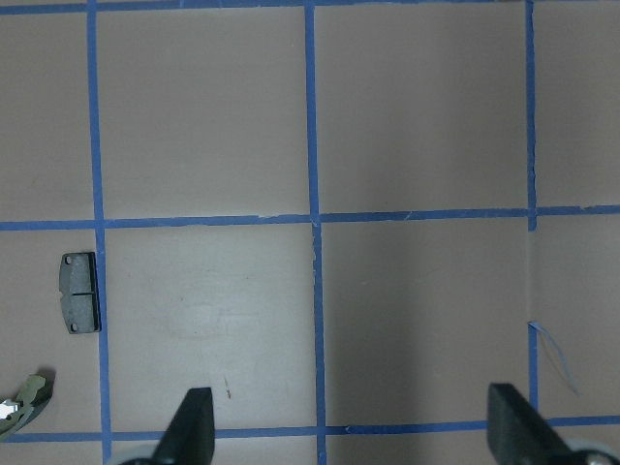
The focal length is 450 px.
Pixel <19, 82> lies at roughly 49 centimetres from the camera.
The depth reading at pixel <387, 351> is 51 centimetres.
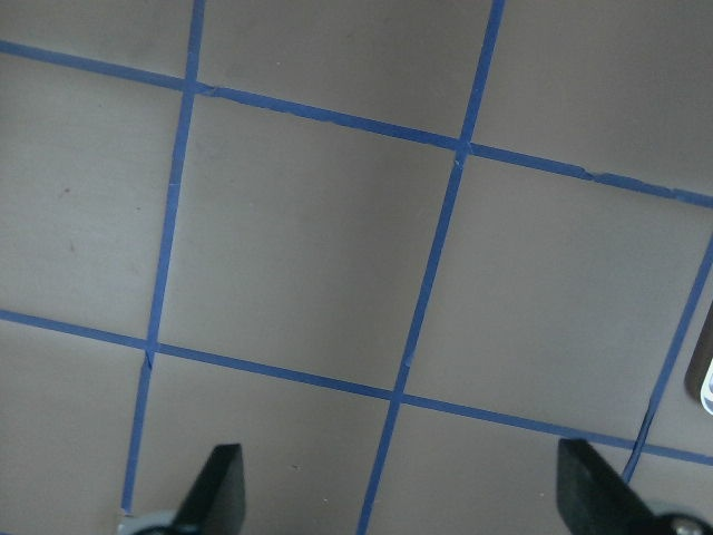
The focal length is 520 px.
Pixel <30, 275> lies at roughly 48 centimetres from the camera.
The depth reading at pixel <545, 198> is 46 centimetres.
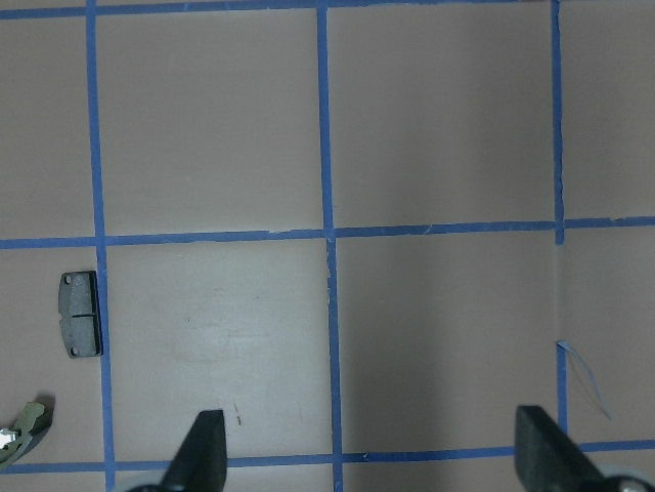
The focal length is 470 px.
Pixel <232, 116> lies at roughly 50 centimetres from the camera.
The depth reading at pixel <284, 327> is 50 centimetres.
